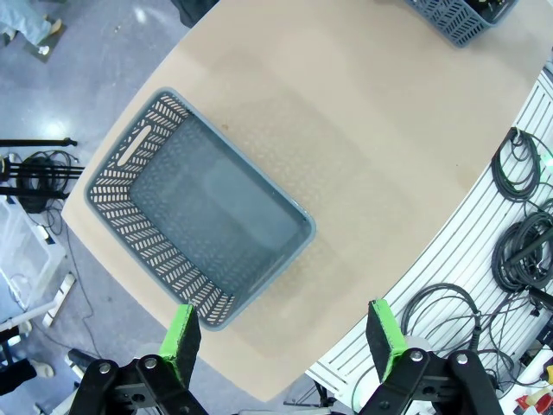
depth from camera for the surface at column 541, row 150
It's roughly 0.602m from the lens.

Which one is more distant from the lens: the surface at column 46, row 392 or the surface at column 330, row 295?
The surface at column 46, row 392 sits farther back.

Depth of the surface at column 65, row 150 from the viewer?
Maybe 1.476m.

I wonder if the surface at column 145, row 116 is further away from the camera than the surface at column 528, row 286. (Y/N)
N

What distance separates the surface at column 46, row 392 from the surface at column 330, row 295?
About 2.574m, straight-line.

